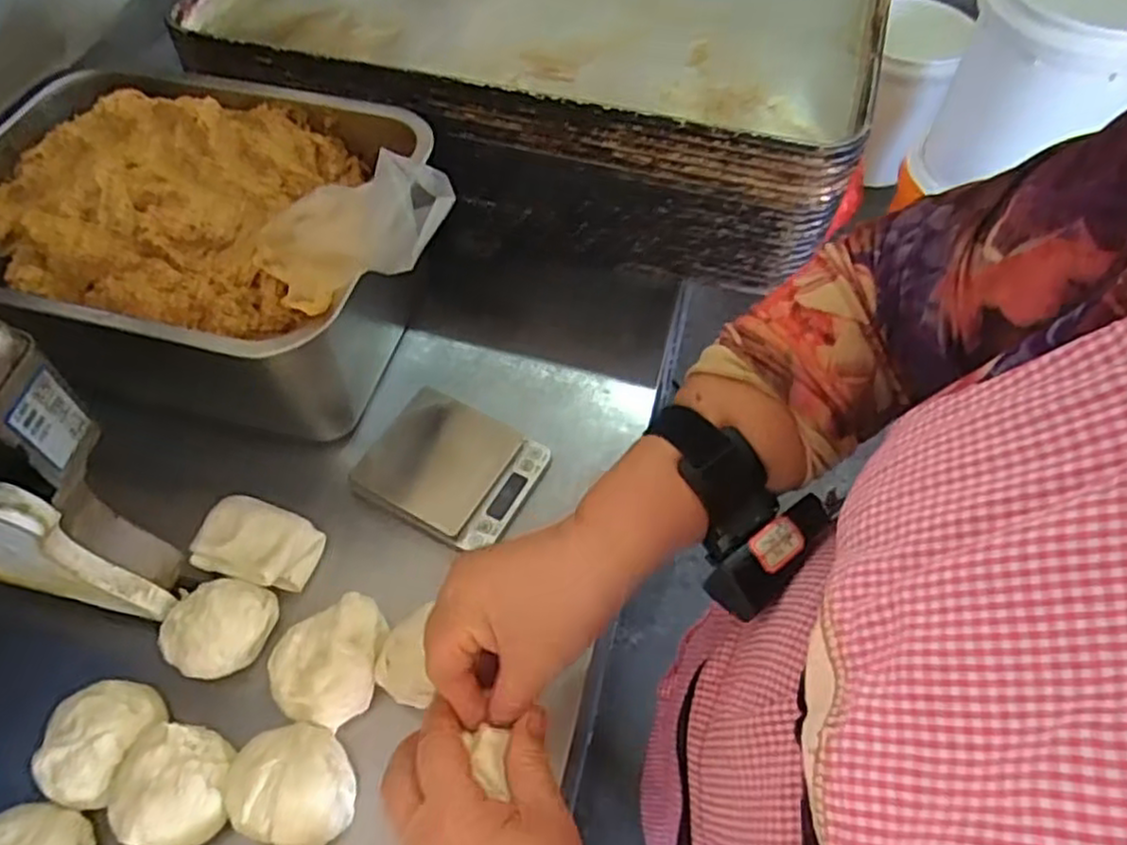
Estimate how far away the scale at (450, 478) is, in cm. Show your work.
Endpoints: (383, 433), (519, 510)
Actual size: about 12.2 cm
Size in pixels = sqrt((519 - 383)^2 + (510 - 433)^2) = 156 px
Focal length: about 730 px
Distance = focal length * actual size / size in pixels = 730 * 12.2 / 156 = 57.1 cm
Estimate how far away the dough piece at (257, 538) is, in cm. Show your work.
Endpoints: (200, 526), (321, 558)
Actual size: about 8.9 cm
Size in pixels = sqrt((321 - 200)^2 + (558 - 526)^2) = 125 px
Distance = focal length * actual size / size in pixels = 730 * 8.9 / 125 = 52.0 cm
